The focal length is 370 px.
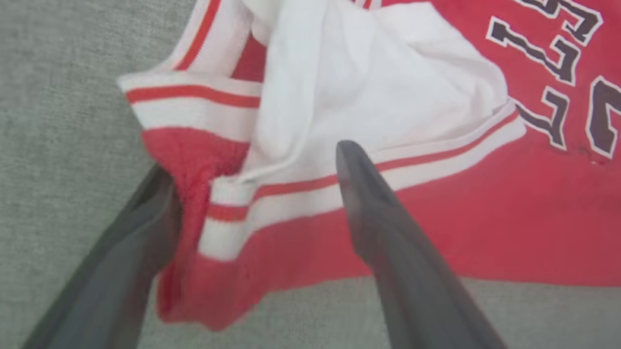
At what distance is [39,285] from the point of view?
0.113 metres

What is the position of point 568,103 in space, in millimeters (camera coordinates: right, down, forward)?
(139, -39, 206)

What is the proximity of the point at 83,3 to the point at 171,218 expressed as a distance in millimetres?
85

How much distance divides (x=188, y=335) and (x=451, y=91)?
0.443 feet

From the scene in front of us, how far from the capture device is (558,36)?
20.4cm

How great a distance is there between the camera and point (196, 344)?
136mm

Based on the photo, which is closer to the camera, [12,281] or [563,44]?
[12,281]

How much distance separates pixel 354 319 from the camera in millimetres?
161

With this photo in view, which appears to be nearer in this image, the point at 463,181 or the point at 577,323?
the point at 463,181

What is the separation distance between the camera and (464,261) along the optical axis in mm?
178

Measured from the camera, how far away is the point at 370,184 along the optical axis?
8.9 cm

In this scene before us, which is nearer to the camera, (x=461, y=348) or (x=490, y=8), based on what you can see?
(x=461, y=348)

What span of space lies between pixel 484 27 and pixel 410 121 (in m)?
0.076

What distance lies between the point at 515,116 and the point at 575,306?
0.418ft

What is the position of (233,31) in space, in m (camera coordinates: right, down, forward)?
(-0.028, -0.051, 0.127)

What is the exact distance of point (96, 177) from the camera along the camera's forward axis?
118 mm

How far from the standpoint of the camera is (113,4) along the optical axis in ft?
0.384

